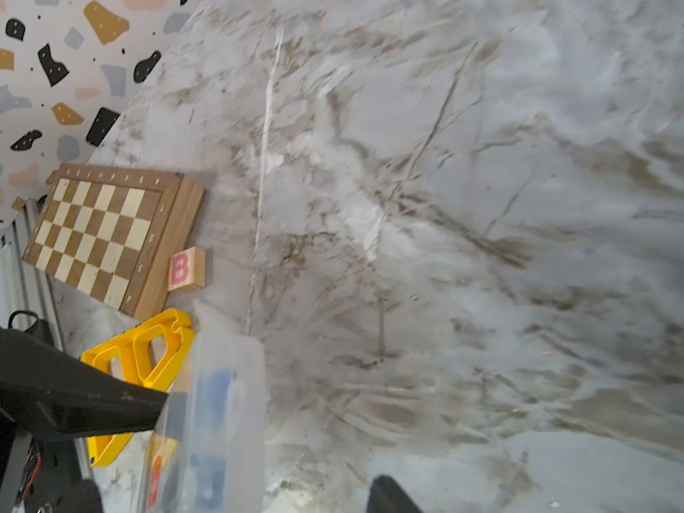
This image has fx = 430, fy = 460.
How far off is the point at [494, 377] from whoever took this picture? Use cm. 23.2
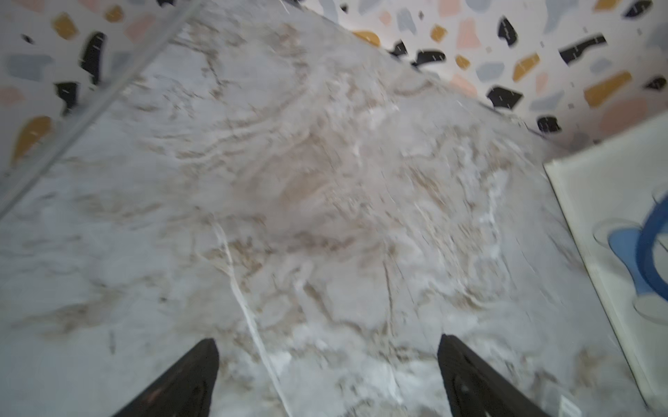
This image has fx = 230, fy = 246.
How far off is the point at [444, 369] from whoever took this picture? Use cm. 9.1
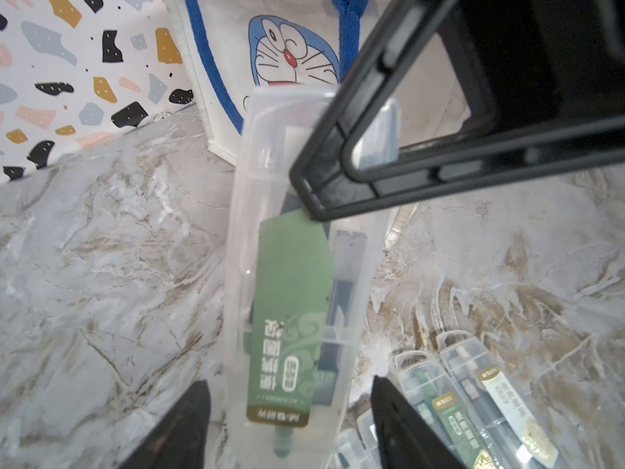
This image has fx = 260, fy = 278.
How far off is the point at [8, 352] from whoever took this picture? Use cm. 25.6
